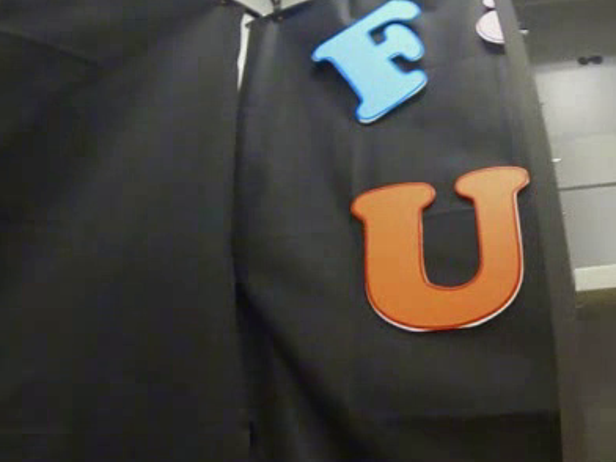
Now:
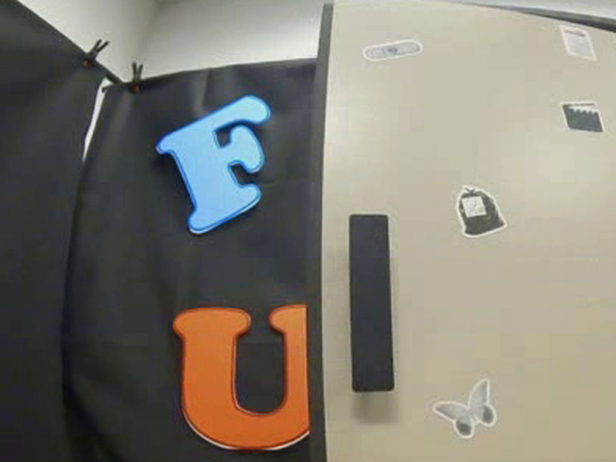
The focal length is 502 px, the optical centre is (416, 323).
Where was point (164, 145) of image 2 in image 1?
[319, 53]
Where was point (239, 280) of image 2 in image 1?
[416, 158]
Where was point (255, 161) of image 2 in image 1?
[415, 50]
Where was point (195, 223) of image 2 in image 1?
[363, 114]
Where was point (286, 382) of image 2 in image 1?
[481, 249]
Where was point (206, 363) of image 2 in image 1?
[390, 242]
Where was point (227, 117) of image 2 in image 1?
[377, 19]
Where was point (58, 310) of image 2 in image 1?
[226, 211]
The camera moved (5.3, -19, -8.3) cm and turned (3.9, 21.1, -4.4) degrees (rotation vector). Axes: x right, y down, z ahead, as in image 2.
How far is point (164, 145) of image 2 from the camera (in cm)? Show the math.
In image 1: (319, 53)
Lens distortion: too large to triangulate
Depth ≈ 92.7 cm
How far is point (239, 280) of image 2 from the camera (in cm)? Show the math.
In image 1: (416, 158)
Lens distortion: too large to triangulate
Depth ≈ 88.1 cm
